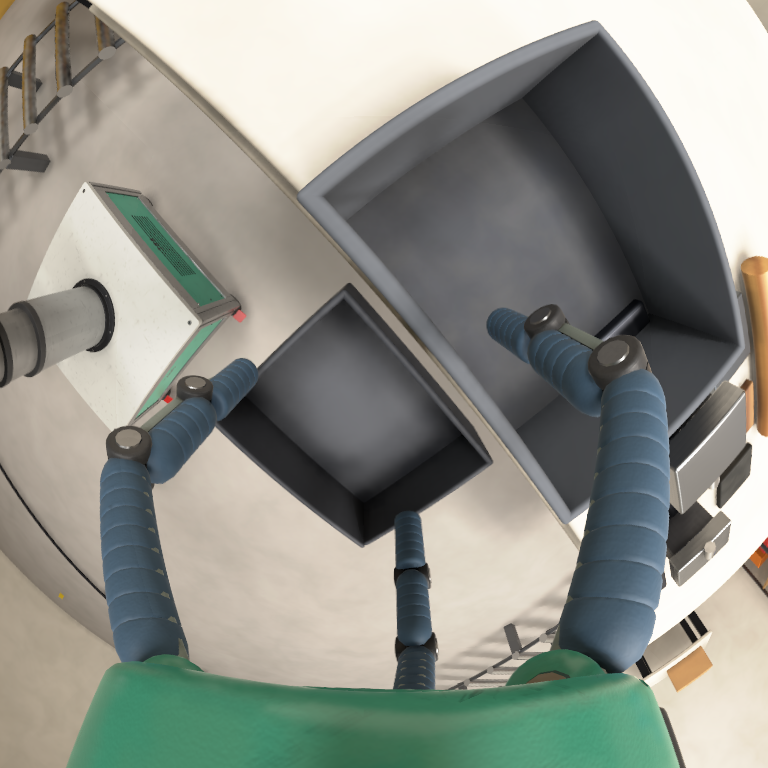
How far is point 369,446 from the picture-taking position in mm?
250

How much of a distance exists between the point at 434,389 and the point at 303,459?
0.378 ft

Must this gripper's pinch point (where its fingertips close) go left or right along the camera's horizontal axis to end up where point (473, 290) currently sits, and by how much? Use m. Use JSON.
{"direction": "right", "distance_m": 0.061}

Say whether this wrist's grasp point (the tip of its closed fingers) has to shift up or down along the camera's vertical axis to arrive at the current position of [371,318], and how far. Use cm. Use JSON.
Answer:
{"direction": "up", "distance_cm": 4.9}

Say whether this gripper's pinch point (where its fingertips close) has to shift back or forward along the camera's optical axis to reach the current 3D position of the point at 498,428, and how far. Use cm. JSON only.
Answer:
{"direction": "back", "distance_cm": 2.2}

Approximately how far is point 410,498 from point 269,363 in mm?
135

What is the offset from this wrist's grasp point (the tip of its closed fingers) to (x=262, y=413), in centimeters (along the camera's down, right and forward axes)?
(0.6, -8.9, 7.1)

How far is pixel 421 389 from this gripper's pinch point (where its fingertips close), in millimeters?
74

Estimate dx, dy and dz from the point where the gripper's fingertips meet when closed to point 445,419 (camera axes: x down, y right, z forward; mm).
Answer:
(10, 45, 78)

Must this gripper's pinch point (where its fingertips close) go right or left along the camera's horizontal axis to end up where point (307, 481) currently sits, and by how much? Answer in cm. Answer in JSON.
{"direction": "left", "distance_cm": 5.3}

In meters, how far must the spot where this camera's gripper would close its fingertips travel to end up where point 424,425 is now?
0.085

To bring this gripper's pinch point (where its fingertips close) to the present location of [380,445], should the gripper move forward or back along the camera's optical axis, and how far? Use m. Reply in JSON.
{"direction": "forward", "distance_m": 0.083}

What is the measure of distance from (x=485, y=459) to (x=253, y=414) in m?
0.159

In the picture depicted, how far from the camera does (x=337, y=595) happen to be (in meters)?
1.494

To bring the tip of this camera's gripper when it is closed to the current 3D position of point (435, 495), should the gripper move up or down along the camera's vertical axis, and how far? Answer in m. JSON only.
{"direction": "down", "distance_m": 0.059}

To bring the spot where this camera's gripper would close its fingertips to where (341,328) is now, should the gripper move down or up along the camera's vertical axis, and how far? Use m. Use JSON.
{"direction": "up", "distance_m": 0.051}

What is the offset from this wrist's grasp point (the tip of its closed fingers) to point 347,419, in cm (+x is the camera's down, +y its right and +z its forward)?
(1.0, -2.6, 7.4)

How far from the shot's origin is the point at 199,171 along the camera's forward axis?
809 millimetres

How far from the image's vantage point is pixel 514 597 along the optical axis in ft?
5.237

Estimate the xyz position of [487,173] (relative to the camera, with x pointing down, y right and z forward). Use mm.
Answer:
(-142, 70, 192)
